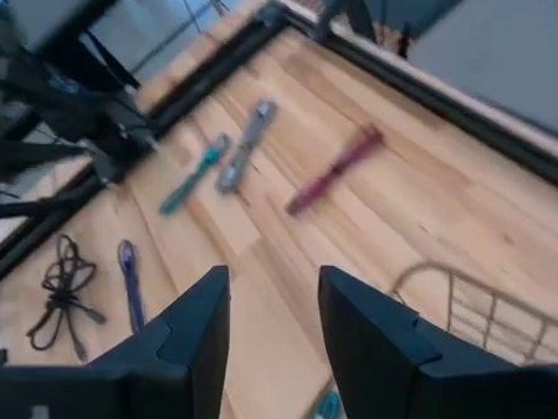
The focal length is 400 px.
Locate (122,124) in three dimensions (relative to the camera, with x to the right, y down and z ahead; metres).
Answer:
(-0.270, -0.146, 0.676)

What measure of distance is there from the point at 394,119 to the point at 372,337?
48.1 cm

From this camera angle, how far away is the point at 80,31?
0.844 m

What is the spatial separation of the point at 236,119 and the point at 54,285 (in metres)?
0.405

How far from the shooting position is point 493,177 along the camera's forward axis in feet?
1.431

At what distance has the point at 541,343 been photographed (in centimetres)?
35.5

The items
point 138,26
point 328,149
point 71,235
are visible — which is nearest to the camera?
point 328,149

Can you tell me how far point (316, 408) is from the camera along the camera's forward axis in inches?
15.56

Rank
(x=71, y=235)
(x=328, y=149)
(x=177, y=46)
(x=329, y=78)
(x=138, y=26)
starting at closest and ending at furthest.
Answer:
(x=328, y=149) → (x=329, y=78) → (x=71, y=235) → (x=177, y=46) → (x=138, y=26)

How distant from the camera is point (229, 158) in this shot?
610mm

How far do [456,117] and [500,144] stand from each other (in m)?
0.058

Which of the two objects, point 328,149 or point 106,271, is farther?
point 106,271

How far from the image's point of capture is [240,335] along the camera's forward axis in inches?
18.28

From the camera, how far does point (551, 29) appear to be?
1.544m

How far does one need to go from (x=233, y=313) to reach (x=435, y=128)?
12.68 inches

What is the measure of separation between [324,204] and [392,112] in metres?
0.147

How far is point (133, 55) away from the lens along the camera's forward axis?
274.3 cm

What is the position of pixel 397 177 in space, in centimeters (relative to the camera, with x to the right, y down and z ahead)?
(13.4, -3.7, 48.0)

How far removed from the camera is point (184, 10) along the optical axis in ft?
8.961

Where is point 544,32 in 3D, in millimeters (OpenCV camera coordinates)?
(948, -633, 1547)

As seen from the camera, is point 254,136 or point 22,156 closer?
point 22,156

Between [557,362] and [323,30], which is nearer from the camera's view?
[557,362]

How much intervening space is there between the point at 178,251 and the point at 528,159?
1.398 ft
